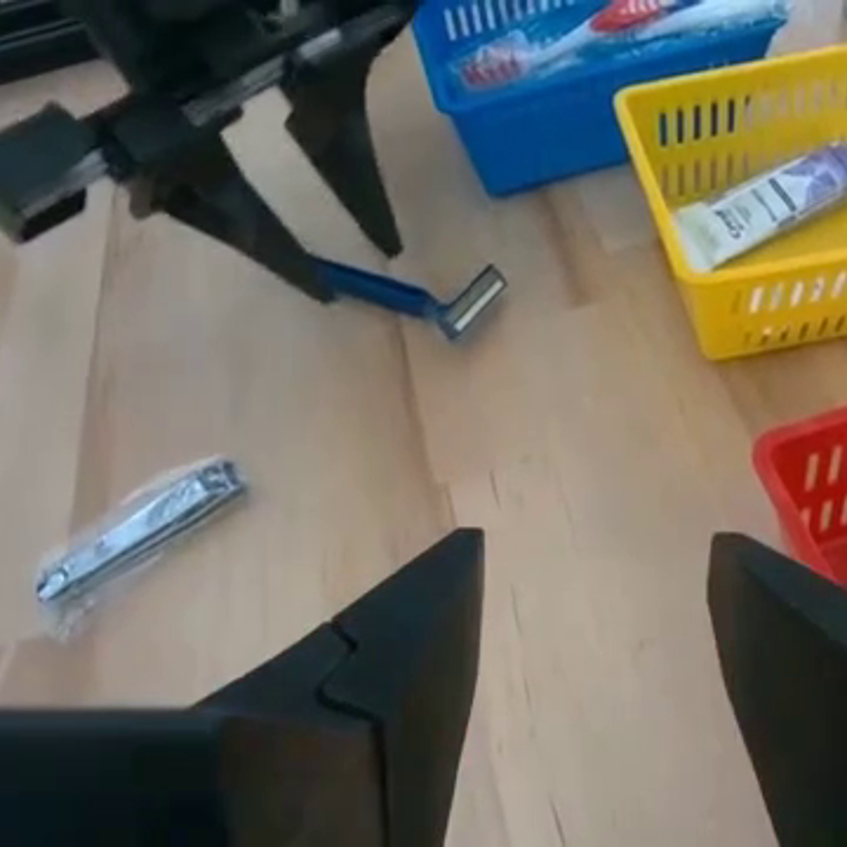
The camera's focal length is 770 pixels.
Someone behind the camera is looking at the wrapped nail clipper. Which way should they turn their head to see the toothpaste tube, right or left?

Right

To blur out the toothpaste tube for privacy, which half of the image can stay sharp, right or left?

Left

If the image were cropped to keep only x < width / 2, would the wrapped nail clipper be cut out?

No

